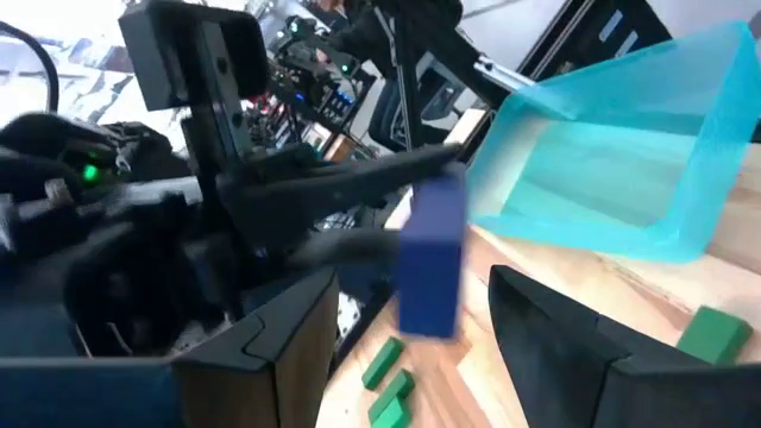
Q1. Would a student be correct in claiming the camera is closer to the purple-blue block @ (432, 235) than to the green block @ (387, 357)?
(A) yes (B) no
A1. A

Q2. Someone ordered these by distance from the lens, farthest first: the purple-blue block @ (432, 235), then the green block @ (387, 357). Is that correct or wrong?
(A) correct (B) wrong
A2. B

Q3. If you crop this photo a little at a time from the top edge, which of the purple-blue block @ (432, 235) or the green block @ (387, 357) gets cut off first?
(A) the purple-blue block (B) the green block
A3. A

